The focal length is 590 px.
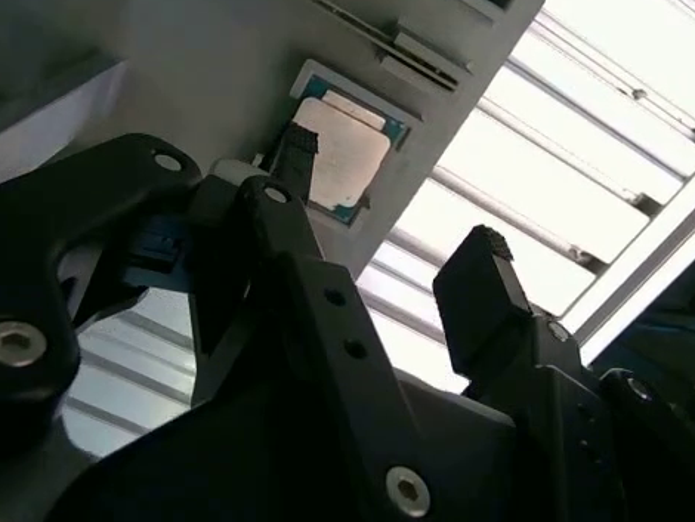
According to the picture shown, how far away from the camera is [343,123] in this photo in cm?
24.6

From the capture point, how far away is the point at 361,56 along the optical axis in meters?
0.246

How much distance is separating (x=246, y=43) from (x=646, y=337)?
1.297 m

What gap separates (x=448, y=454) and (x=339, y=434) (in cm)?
2.2

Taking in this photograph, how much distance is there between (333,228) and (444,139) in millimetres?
65

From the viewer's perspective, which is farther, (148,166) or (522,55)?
(522,55)

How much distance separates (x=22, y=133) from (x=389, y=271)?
184 mm

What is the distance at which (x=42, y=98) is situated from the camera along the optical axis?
195mm

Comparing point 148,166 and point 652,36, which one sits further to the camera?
point 652,36

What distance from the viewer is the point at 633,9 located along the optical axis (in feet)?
0.795

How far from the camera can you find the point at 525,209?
0.290 meters

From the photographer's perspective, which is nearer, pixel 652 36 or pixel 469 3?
pixel 469 3

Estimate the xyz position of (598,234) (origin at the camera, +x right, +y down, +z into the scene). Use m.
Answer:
(0.127, -0.014, 0.296)

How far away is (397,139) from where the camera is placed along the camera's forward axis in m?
0.254

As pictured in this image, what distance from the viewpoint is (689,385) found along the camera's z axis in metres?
1.379

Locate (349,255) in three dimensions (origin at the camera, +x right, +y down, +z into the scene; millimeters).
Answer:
(1, -3, 296)

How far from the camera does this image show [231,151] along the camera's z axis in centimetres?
26.9
